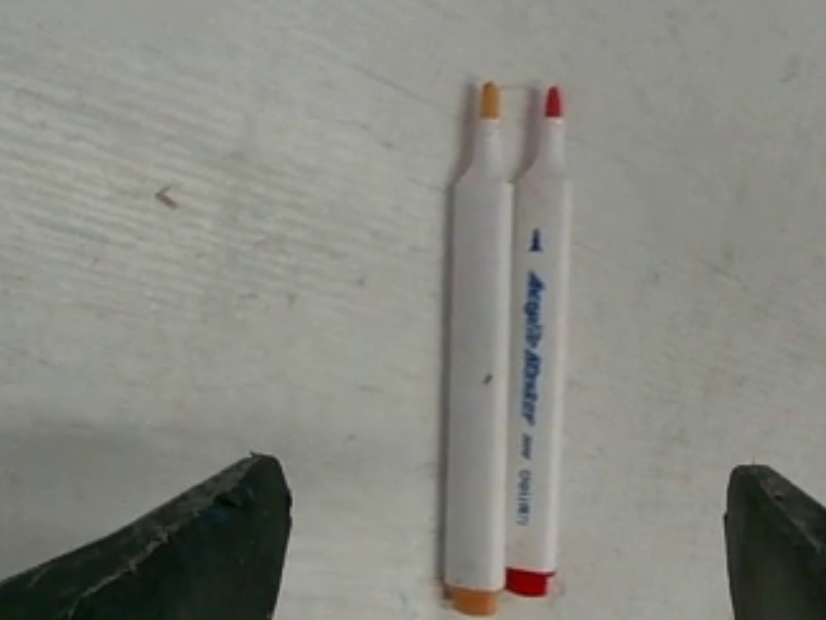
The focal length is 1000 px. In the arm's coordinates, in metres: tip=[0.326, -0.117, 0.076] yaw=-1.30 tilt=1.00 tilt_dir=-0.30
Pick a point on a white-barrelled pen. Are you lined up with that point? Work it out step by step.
White-barrelled pen: pixel (481, 242)
Going straight down, the gripper lands at: (313, 435)
Error right in the image ≈ 0.038 m
Error up in the image ≈ 0.038 m
Image right, in the arm's axes = (cos(yaw), sin(yaw)) = (cos(-1.30), sin(-1.30)) = (0.267, -0.964)
Image up, in the arm's axes = (-sin(yaw), cos(yaw)) = (0.964, 0.267)
Move = error right × image right + error up × image up = 0.038 × (0.267, -0.964) + 0.038 × (0.964, 0.267) = (0.047, -0.026) m
Goal = tip + move = (0.326, -0.117) + (0.047, -0.026) = (0.373, -0.143) m
Length of the move = √(0.047² + (-0.026)²) = 0.054 m
Lined up (within 0.02 m)? 0.054 ≥ 0.02, so no
